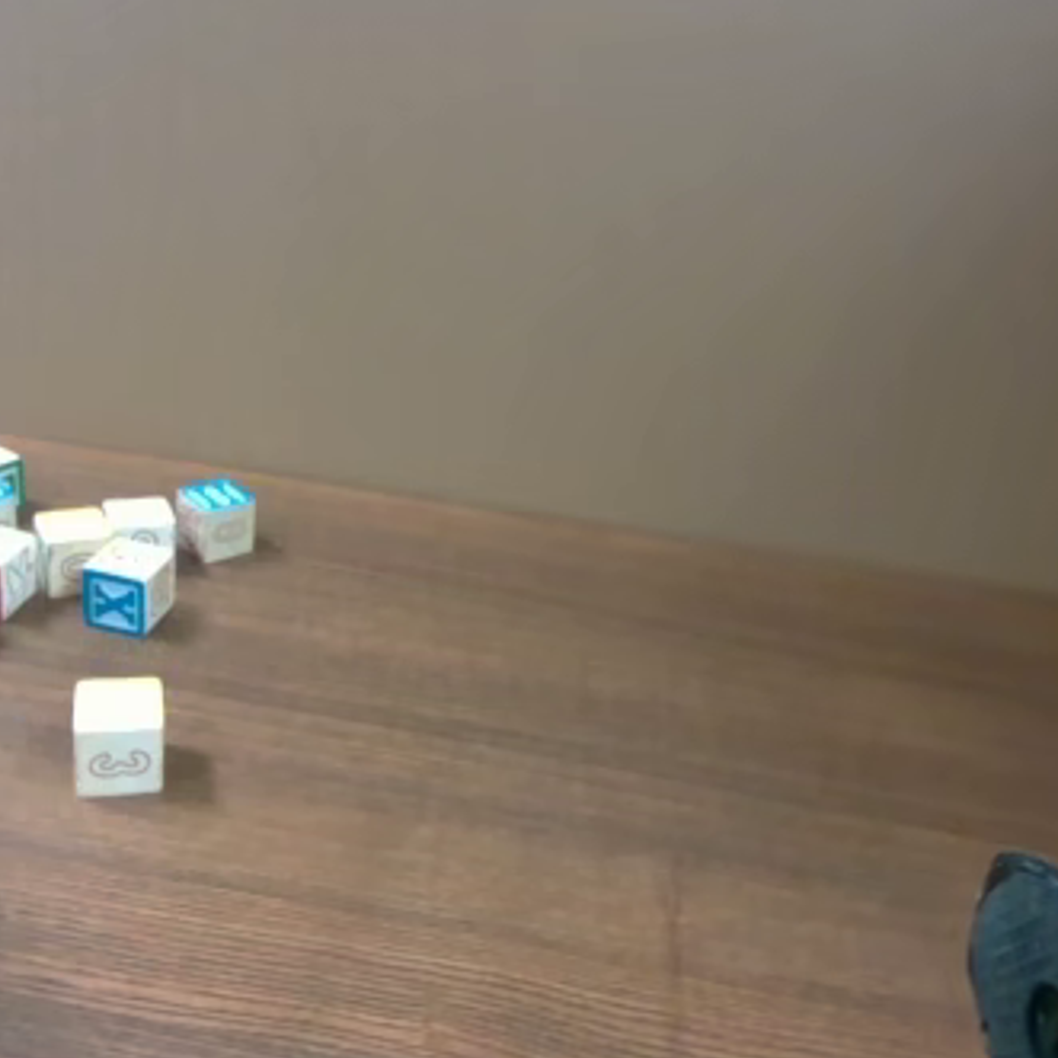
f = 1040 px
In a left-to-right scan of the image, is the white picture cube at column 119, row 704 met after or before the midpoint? Before
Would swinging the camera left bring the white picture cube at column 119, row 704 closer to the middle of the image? Yes
